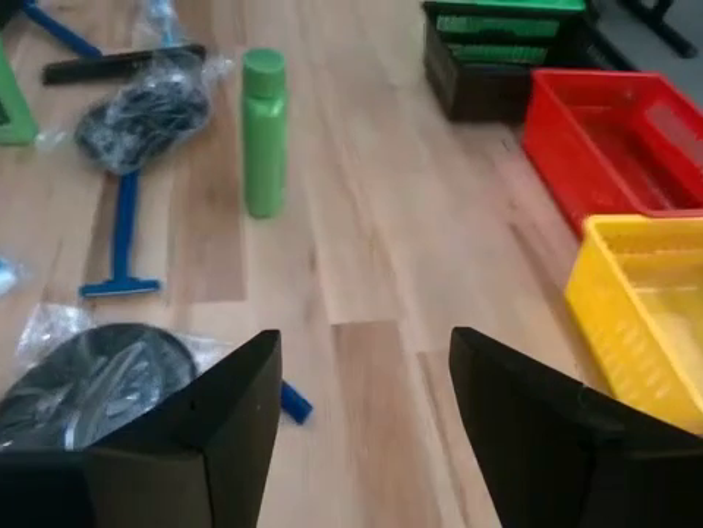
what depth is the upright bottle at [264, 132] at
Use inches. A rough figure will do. About 10 inches from the camera.
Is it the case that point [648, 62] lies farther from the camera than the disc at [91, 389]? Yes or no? yes
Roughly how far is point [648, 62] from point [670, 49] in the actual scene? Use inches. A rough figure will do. I'd say 11 inches.
